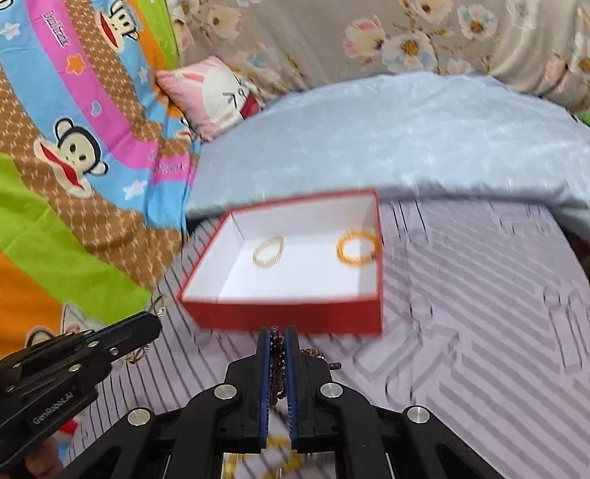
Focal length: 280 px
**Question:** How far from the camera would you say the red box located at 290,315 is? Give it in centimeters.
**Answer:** It's 27cm away.

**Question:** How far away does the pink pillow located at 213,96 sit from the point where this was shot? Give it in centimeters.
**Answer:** About 90cm from the camera.

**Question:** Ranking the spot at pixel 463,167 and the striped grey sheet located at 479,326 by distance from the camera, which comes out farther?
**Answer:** Looks like the spot at pixel 463,167.

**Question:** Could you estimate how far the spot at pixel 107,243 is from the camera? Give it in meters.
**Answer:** It's about 0.45m away.

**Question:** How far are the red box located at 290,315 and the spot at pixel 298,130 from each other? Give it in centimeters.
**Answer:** Somewhere around 60cm.

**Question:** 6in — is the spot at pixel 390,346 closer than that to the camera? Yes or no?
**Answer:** No.

